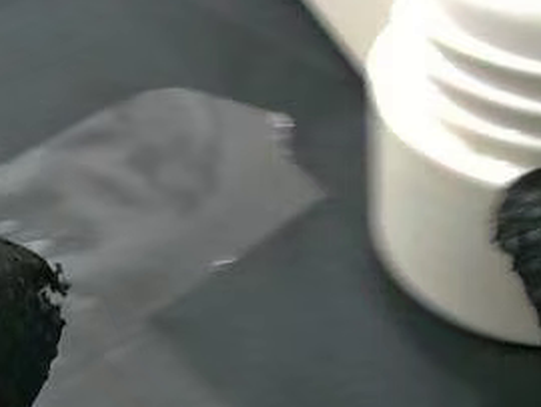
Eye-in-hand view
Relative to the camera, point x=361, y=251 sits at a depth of 15.5 centimetres.
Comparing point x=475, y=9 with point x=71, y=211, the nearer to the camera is point x=475, y=9.
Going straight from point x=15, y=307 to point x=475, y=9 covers 6.1 centimetres.
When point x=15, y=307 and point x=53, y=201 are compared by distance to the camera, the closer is point x=15, y=307.
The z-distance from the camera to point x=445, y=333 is 14.2 centimetres.
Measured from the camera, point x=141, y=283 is 15.3 centimetres away.
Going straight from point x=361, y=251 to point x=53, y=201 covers 6.5 centimetres.
